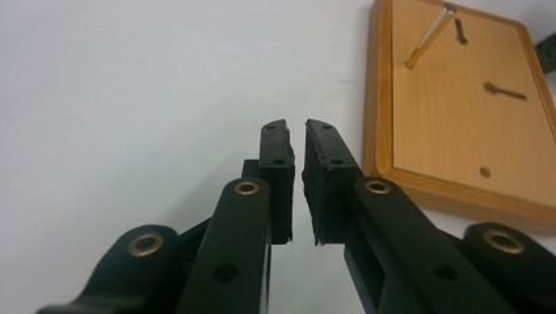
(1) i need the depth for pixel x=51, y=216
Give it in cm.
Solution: 12.9 centimetres
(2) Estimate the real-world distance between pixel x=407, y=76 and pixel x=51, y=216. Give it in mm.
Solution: 210 millimetres
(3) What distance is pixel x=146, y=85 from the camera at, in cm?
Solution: 17.2 centimetres
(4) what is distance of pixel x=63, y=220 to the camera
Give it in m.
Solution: 0.129 metres
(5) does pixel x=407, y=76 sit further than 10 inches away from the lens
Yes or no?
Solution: no
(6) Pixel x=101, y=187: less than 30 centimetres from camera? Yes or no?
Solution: yes
